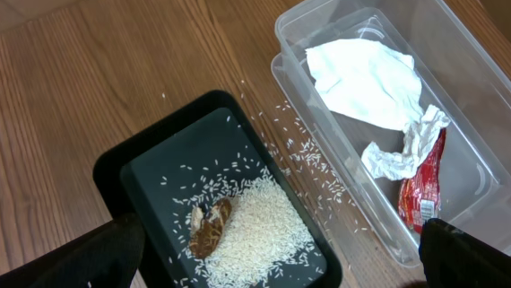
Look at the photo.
**Question:** Tell me whether the red snack wrapper is left or right of the end effector. Format: JSON
**Answer:** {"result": "right"}

**Question:** Tell me whether the white napkin at pixel [368, 82] is left or right of the end effector. Format: JSON
**Answer:** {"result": "right"}

**Question:** Would the gripper still be short of the white napkin at pixel [368, 82] after advancing 5 inches in the direction it points? Format: JSON
**Answer:** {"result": true}

**Question:** how far ahead along the gripper direction is the red snack wrapper
Answer in inches. Format: JSON
**Answer:** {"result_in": 7.8}

